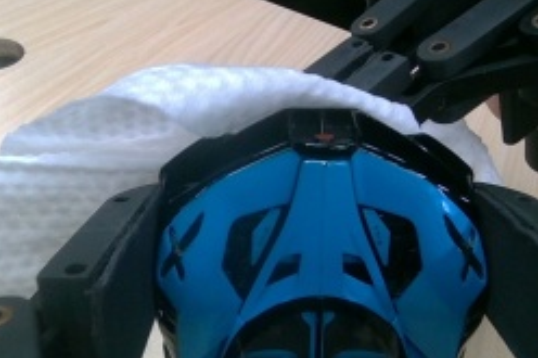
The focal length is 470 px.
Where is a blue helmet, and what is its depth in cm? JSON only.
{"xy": [319, 259], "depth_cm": 7.8}
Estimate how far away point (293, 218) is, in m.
0.078
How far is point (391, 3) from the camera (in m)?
0.128
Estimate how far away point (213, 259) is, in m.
0.080
